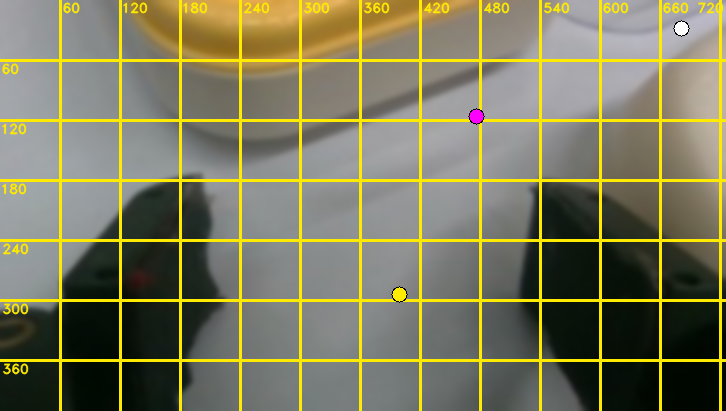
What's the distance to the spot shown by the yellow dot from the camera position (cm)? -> 11.0cm
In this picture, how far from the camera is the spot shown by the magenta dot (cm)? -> 13.3cm
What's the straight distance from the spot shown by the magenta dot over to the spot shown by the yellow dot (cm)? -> 4.8cm
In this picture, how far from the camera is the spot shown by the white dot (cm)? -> 15.4cm
